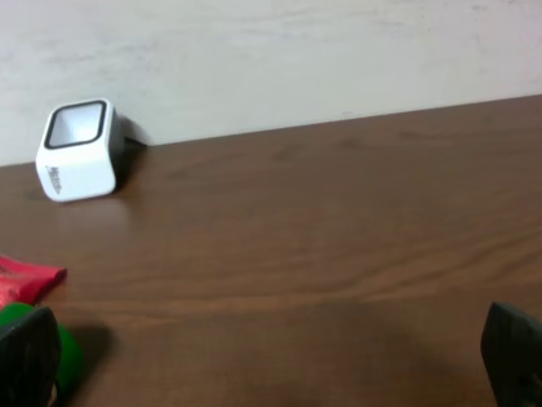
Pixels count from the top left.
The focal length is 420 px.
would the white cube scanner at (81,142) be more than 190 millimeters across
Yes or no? No.
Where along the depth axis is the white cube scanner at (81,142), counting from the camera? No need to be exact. I'd estimate 19 inches.
